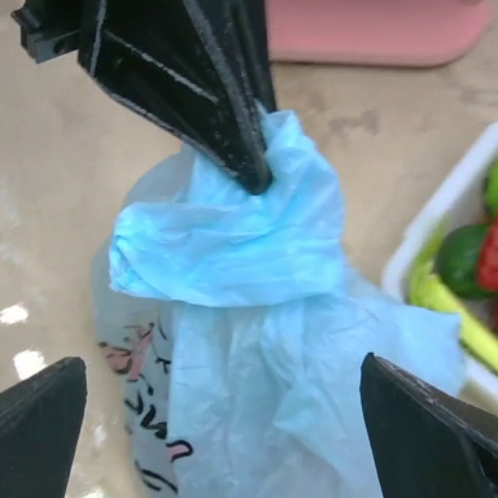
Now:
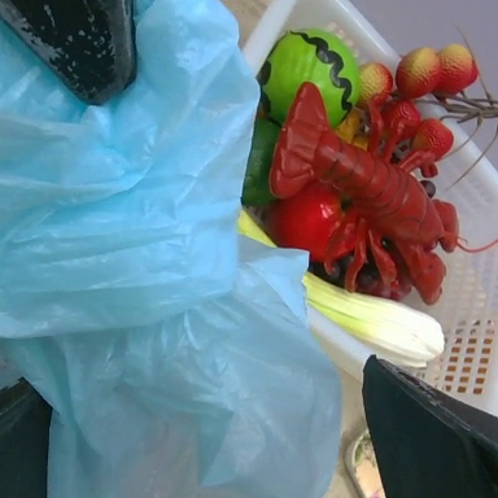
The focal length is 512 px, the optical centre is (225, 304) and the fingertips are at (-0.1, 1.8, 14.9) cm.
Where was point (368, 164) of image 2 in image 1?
out of view
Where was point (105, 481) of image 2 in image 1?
[237, 414]
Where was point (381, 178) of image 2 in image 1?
out of view
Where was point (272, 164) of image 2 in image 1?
[479, 259]
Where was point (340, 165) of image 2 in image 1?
out of view
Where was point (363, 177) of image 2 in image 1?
out of view
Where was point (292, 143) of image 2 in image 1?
out of view
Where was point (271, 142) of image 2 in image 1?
[486, 242]
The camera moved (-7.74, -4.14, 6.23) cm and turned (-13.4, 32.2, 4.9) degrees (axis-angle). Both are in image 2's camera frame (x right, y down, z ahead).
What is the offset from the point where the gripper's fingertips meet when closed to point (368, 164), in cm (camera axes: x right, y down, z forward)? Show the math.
Match in image 1: out of view, so can't triangulate
Estimated depth ≈ 36.3 cm
Right of the camera = (x - centre x) × depth / focal length = (368 - 225) × 36.3 / 512 = 10.1 cm
Down from the camera = (y - centre y) × depth / focal length = (164 - 304) × 36.3 / 512 = -9.9 cm
Offset = (right, down, depth) - fingertips = (10.1, -9.9, 36.3) - (-0.1, 1.8, 14.9) = (10.2, -11.7, 21.4) cm
Would the fingertips close on that exact spot? no
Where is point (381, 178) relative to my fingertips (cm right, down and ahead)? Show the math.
Match in image 1: out of view, so can't triangulate
Estimated depth ≈ 36.8 cm
Right of the camera = (x - centre x) × depth / focal length = (381 - 225) × 36.8 / 512 = 11.2 cm
Down from the camera = (y - centre y) × depth / focal length = (178 - 304) × 36.8 / 512 = -9.1 cm
Offset = (right, down, depth) - fingertips = (11.2, -9.1, 36.8) - (-0.1, 1.8, 14.9) = (11.3, -10.9, 21.9) cm
Would the fingertips close on that exact spot? no
